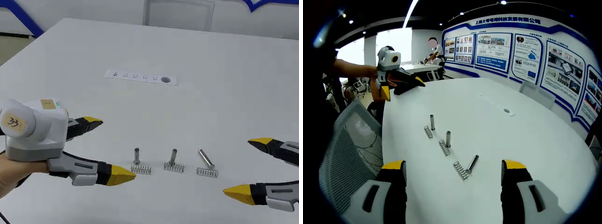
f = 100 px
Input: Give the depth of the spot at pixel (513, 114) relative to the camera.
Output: The z-distance from the camera to the spot at pixel (513, 114) is 1.5 feet.
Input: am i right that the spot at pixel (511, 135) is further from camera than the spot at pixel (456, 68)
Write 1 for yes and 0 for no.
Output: 0
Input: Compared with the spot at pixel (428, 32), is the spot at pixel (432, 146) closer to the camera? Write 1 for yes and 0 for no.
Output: 1
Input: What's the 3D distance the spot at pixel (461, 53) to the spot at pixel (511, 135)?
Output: The straight-line distance between the spot at pixel (461, 53) and the spot at pixel (511, 135) is 11.7 feet.
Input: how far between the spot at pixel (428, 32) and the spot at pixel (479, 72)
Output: The spot at pixel (479, 72) lies at a distance from the spot at pixel (428, 32) of about 10.8 feet.
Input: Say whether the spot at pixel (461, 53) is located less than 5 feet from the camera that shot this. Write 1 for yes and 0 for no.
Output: 0
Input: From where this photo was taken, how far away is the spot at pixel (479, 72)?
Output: The camera sees the spot at pixel (479, 72) at a depth of 8.7 feet.
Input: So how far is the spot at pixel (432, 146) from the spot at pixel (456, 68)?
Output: The spot at pixel (456, 68) lies at a distance from the spot at pixel (432, 146) of about 12.6 feet.
